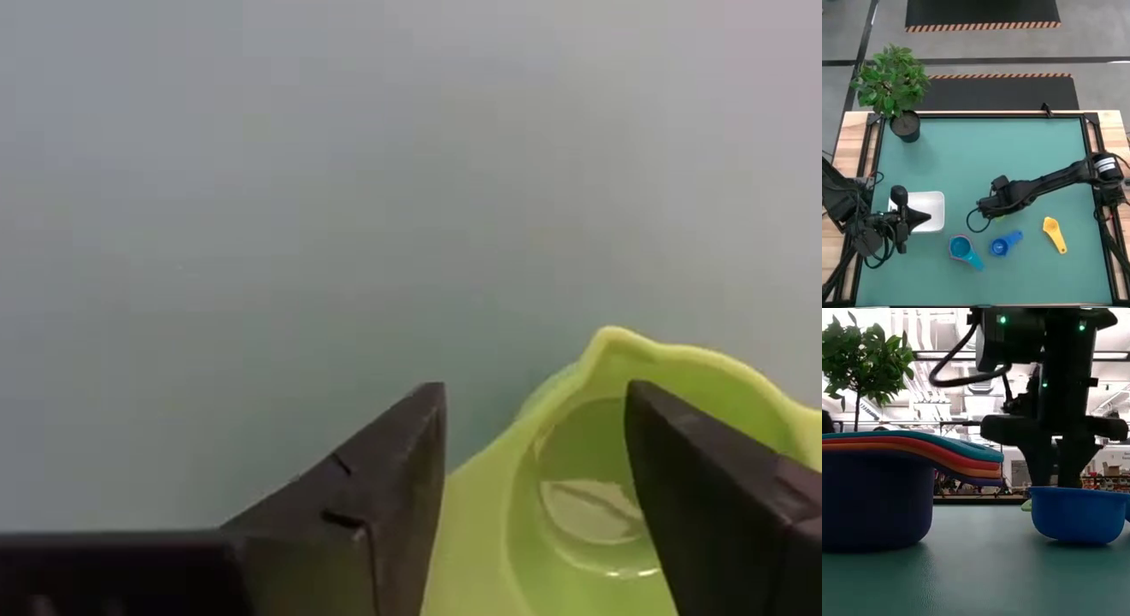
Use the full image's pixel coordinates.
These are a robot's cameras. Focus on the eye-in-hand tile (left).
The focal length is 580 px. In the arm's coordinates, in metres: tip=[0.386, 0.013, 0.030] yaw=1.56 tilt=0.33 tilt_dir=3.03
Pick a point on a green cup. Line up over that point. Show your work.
Green cup: pixel (579, 452)
Spot straight below the gripper: (531, 385)
Gap right in the image: about 0.010 m
Gap up in the image: about -0.014 m
Image right, in the arm's axes = (cos(yaw), sin(yaw)) = (cos(1.56), sin(1.56)) = (0.011, 1.000)
Image up, in the arm's axes = (-sin(yaw), cos(yaw)) = (-1.000, 0.011)
Move = gap right * image right + gap up * image up = 0.010 * (0.011, 1.000) + (-0.014) * (-1.000, 0.011) = (0.014, 0.010) m
Goal = tip + move = (0.386, 0.013) + (0.014, 0.010) = (0.400, 0.023) m
Distance to move = sqrt(0.014^2 + 0.010^2) = 0.017 m
Already lined up (within 0.02 m)? 0.017 < 0.02, so yes
